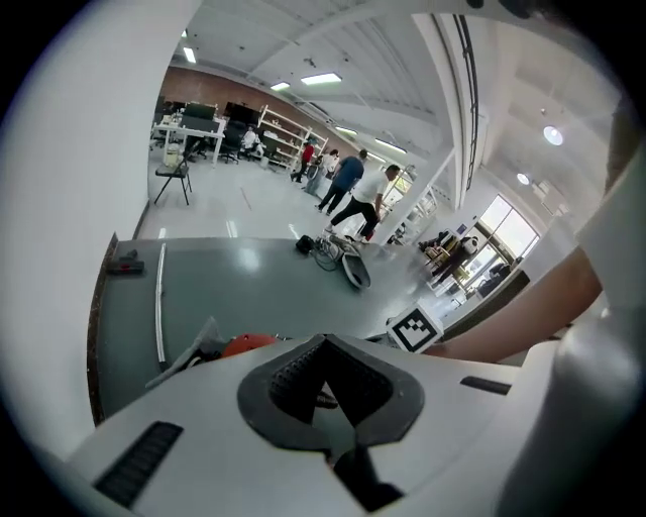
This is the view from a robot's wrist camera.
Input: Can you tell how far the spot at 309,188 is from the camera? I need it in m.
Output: 4.46m
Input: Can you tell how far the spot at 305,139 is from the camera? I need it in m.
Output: 5.15m
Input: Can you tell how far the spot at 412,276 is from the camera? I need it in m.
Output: 2.86m
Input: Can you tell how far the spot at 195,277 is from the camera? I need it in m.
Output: 0.79m
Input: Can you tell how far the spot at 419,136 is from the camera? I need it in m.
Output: 2.82m
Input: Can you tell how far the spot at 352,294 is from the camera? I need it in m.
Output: 1.47m
